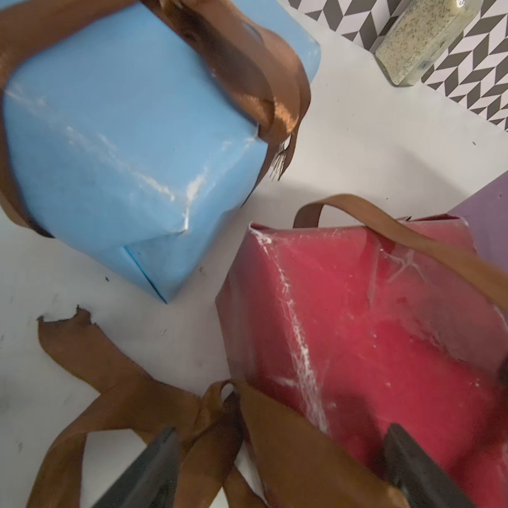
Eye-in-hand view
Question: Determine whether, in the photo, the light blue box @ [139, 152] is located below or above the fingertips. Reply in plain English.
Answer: The light blue box @ [139, 152] appears above the fingertips in the photo.

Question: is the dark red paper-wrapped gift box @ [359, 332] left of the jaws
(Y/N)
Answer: N

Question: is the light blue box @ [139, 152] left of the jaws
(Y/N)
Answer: Y

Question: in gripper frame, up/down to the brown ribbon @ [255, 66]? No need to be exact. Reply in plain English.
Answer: 0.10 m up in the wrist view.

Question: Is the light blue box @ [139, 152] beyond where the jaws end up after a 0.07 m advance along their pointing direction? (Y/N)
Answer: N

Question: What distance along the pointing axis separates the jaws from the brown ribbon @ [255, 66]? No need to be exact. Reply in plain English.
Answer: Looks like 0.06 m.

